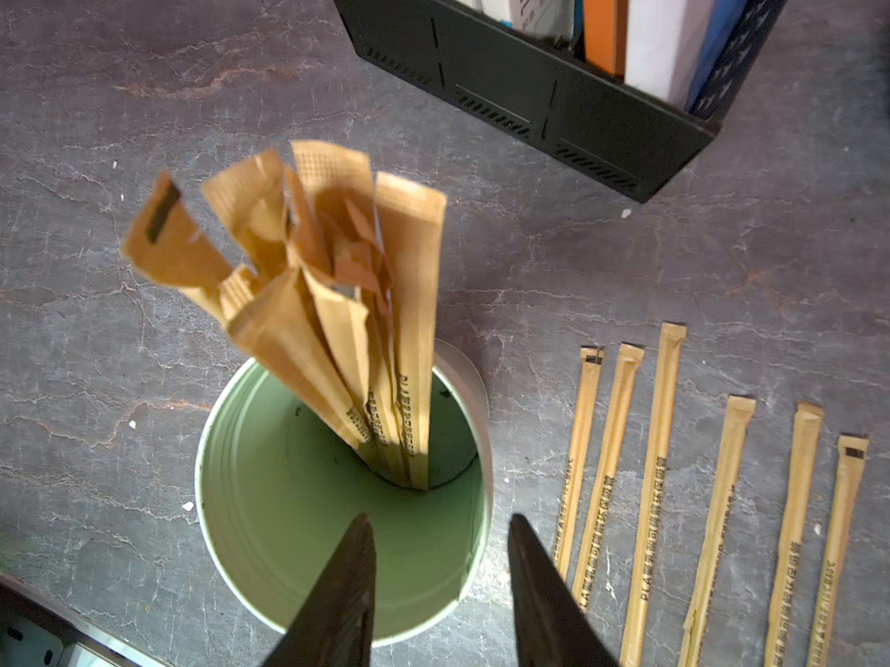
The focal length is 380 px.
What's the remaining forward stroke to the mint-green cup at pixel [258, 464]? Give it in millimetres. 58 mm
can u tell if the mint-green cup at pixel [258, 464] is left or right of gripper Left
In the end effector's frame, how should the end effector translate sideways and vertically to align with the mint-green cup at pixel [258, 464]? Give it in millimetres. 82 mm left / 35 mm down
